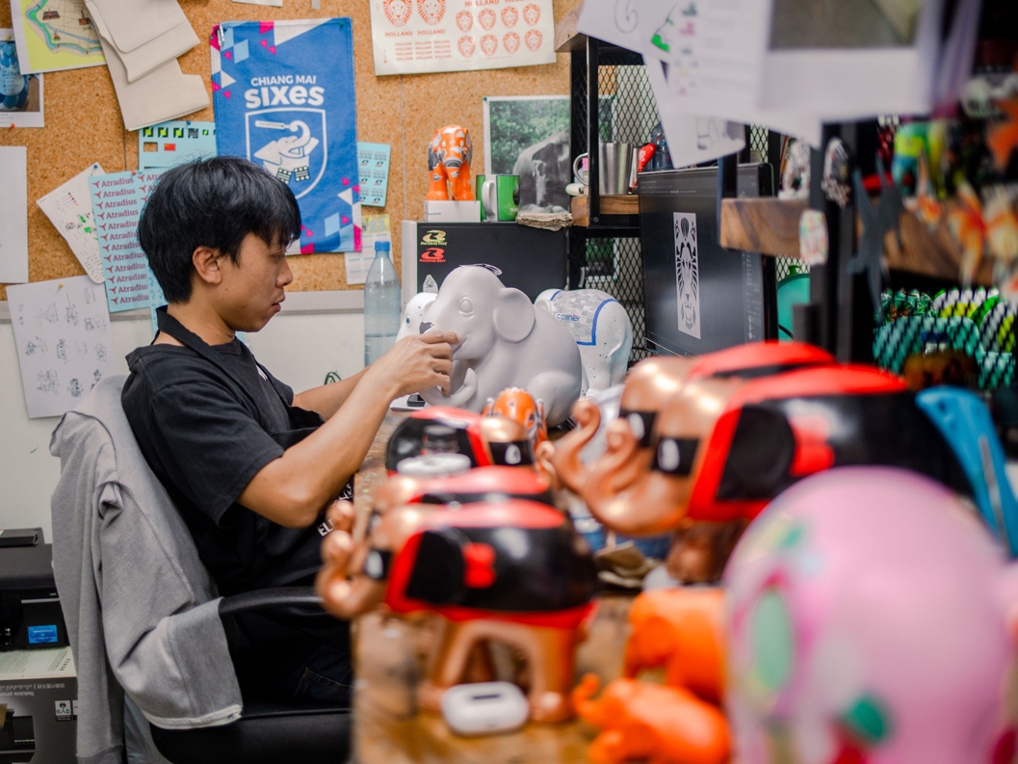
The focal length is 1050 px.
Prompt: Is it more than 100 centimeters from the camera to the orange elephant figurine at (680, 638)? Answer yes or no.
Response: no

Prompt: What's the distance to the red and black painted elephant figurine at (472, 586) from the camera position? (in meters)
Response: It's roughly 0.676 meters from the lens.

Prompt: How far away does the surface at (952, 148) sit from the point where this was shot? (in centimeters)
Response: About 62.9 centimeters.

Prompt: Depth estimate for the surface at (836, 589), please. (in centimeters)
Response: I'd say 52.2 centimeters.

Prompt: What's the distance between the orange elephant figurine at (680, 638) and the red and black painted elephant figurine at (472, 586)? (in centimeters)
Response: About 13.5 centimeters apart.

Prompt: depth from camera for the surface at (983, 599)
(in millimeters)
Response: Its depth is about 519 millimeters.

